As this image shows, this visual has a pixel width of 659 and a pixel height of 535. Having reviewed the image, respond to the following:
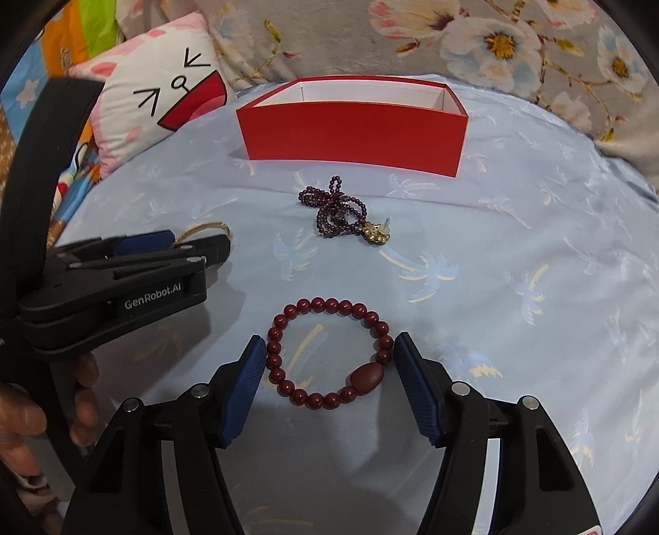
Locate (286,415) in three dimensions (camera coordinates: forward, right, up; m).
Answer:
(0.108, -0.021, -0.067)

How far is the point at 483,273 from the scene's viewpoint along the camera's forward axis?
146 mm

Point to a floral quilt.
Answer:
(494, 41)

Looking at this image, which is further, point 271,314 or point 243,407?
point 271,314

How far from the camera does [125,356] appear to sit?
0.128 meters

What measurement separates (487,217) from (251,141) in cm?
24.9

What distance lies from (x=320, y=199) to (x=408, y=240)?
75 millimetres

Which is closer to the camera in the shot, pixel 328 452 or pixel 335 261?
pixel 328 452

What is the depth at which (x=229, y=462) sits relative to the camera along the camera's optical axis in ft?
0.303

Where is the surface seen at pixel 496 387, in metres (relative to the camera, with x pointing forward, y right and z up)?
(0.103, 0.085, -0.057)

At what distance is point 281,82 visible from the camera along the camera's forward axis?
47.5 cm

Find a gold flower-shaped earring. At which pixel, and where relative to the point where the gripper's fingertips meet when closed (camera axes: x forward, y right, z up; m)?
(376,233), offset (0.038, 0.029, 0.065)

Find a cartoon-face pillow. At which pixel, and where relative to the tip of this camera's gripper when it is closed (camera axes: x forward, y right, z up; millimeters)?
(165, 99), offset (228, -355, 416)

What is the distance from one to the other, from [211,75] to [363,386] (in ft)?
2.190

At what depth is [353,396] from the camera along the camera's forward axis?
0.108 meters

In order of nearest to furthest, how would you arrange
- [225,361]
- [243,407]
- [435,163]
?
1. [243,407]
2. [225,361]
3. [435,163]

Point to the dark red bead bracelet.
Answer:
(328, 353)

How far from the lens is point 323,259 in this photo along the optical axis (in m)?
0.164

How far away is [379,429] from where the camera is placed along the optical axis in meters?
0.100

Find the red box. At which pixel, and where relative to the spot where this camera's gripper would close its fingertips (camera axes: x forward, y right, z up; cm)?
[354, 132], offset (8.0, 2.1, 17.0)

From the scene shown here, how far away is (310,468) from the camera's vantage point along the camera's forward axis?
0.091m

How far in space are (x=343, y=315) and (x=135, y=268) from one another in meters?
0.105
